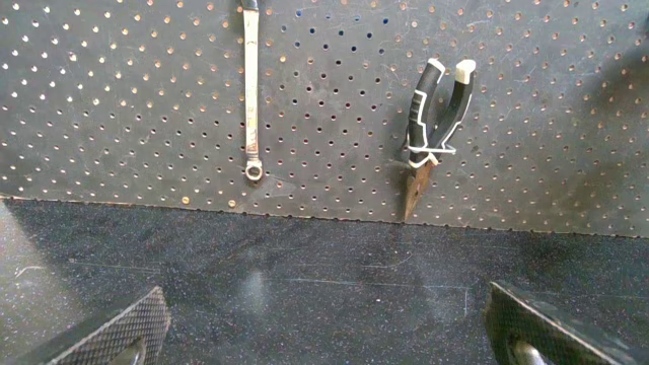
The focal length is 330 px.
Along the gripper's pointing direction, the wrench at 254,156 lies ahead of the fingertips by 0.246 m.
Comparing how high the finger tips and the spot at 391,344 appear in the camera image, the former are higher.
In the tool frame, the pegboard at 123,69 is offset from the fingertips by 0.201 m to the left, 0.033 m up and 0.243 m forward.
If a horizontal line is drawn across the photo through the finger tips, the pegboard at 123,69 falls above it.
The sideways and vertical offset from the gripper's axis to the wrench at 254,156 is 0.083 m to the left and 0.055 m down.
